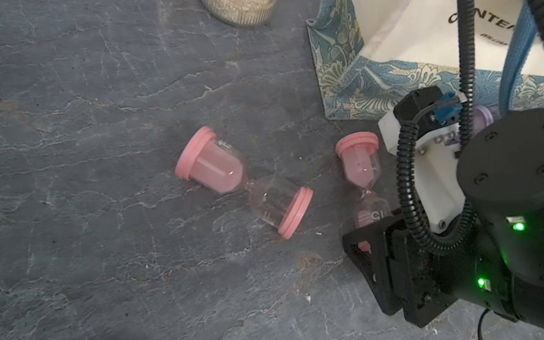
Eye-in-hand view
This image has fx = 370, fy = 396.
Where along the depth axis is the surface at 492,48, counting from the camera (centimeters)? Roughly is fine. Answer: Around 34 centimeters
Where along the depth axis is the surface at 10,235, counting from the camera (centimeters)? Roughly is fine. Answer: Around 29 centimeters
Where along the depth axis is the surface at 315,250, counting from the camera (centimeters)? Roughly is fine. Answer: Around 33 centimeters
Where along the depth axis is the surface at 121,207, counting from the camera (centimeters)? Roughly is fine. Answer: Around 31 centimeters
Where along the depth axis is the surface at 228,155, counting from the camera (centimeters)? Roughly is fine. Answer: Around 31 centimeters
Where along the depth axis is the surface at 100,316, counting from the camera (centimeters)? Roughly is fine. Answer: Around 28 centimeters
